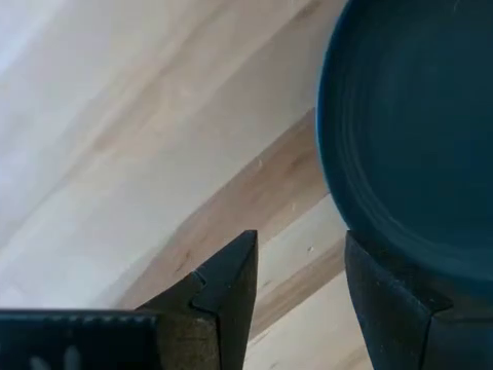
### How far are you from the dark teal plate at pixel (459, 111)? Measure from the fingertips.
About 12.8 centimeters.

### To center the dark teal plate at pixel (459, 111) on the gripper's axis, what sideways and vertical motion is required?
Right 8.9 centimeters and up 3.3 centimeters.

